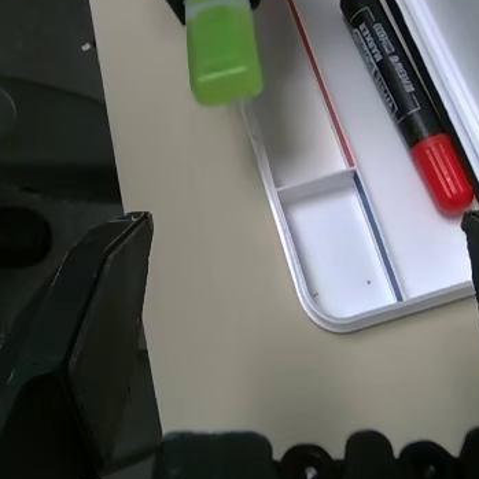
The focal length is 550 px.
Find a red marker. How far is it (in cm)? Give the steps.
Location: (391, 69)
Opposite edges: (388, 107), (425, 88)
Apparent span = sqrt((425 - 388)**2 + (107 - 88)**2) = 42 px
Real span ~ 1.8 cm
Distance = focal length * real span / apparent span = 550 * 1.8 / 42 = 23.6 cm
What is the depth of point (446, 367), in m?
0.21
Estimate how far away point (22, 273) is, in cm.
102.0
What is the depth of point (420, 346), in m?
0.22
